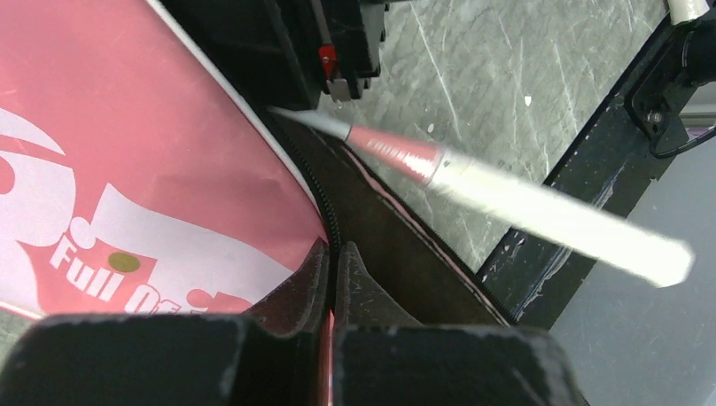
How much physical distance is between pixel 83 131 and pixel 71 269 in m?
0.066

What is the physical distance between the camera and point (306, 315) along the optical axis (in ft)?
0.259

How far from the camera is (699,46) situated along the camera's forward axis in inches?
15.28

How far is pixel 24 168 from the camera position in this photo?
163 millimetres

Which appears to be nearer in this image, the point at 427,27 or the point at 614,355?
the point at 427,27

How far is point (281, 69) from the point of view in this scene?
0.129 m

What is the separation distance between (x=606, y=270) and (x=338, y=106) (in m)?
0.363

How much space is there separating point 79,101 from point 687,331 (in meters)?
0.707

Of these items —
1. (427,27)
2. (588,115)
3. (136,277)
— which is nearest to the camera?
(136,277)

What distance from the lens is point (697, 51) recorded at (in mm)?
390

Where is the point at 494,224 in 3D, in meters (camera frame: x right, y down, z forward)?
(0.132, 0.021, 0.369)

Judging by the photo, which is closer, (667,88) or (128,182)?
(128,182)

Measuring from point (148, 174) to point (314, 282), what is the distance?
4.27 inches

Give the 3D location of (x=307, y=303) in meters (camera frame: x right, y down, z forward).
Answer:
(-0.011, 0.022, 0.085)

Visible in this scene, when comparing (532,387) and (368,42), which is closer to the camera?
(532,387)

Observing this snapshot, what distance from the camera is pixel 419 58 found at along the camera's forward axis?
0.309m

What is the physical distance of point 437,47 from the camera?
31.3cm

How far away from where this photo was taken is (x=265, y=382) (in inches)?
1.79

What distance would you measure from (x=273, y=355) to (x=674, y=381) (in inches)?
27.65

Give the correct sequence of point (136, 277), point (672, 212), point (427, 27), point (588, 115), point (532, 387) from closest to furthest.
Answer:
point (532, 387)
point (136, 277)
point (427, 27)
point (588, 115)
point (672, 212)

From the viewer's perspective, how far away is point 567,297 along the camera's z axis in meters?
0.417

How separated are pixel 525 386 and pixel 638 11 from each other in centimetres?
49.3

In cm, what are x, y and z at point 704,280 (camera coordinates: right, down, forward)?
(46.7, 10.4, 51.3)
